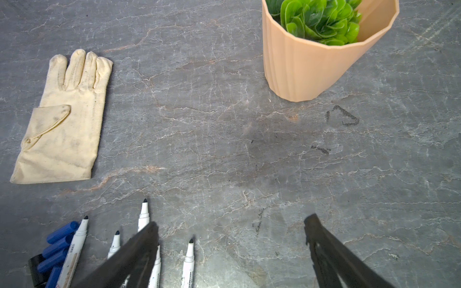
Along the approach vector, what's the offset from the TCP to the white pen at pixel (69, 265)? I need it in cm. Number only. 6.6
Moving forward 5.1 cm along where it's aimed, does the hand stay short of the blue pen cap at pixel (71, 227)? yes
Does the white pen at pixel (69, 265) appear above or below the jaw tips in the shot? below
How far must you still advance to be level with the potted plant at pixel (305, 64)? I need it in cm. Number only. 12.9
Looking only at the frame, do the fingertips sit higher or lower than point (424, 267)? higher
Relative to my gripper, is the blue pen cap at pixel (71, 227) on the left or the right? left
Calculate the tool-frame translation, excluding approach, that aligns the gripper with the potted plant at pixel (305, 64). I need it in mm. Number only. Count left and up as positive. -80, 76
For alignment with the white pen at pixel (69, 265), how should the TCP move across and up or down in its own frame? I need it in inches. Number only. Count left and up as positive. 8.8, -6.3
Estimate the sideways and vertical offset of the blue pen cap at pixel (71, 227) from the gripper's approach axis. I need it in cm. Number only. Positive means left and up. 22.8, -12.0
